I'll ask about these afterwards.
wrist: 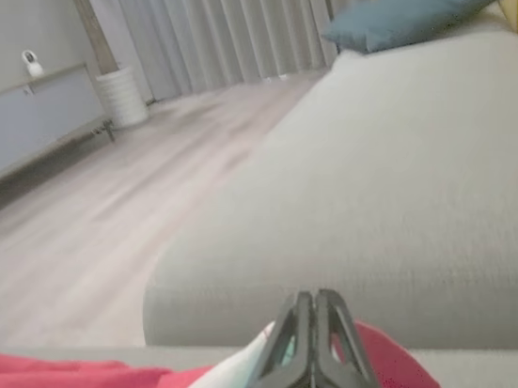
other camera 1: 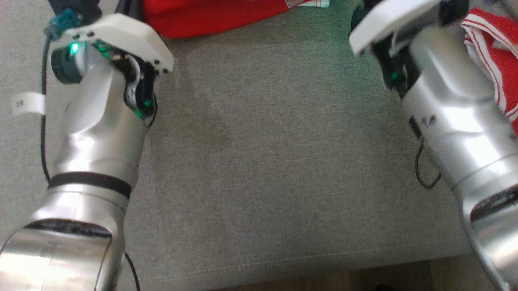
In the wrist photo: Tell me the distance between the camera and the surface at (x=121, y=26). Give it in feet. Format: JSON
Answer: {"result_ft": 13}
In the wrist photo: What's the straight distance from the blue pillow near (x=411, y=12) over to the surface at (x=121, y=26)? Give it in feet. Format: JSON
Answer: {"result_ft": 10}
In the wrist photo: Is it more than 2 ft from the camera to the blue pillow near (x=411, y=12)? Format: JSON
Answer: {"result": true}
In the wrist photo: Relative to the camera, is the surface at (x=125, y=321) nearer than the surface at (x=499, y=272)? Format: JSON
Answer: {"result": false}
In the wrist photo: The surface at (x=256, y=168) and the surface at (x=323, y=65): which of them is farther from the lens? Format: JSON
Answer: {"result": "surface at (x=323, y=65)"}
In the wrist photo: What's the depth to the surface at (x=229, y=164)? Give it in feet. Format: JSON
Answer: {"result_ft": 7}
